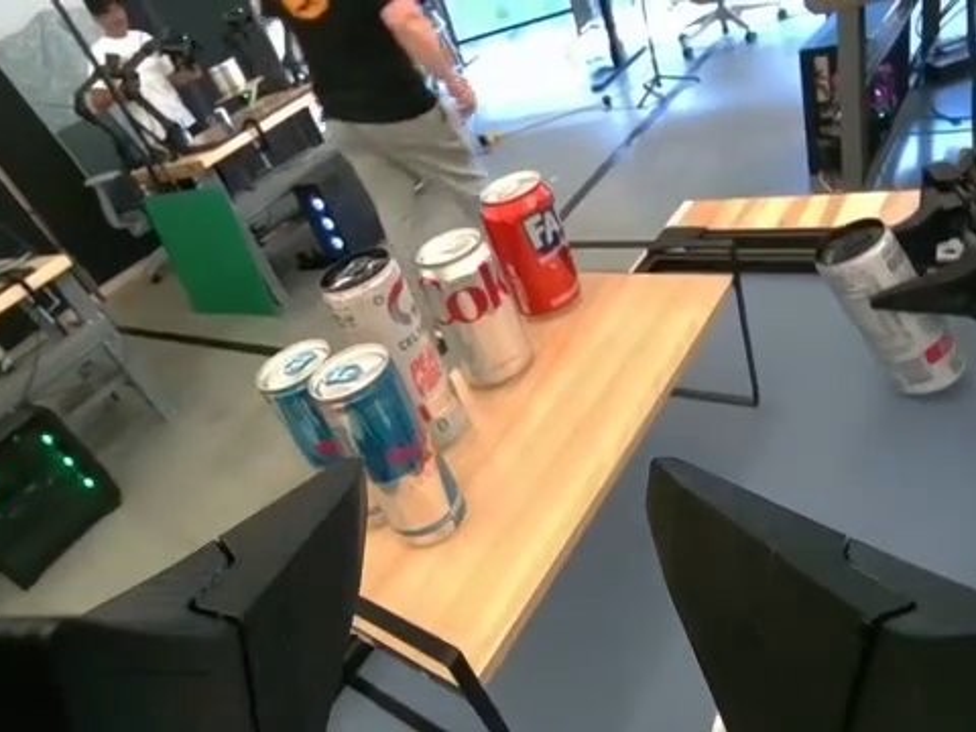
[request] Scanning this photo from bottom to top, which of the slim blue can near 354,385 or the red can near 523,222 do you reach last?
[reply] the red can
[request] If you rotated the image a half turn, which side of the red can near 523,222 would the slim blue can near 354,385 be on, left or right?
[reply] right
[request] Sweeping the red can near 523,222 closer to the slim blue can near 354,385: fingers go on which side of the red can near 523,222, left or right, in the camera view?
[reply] right
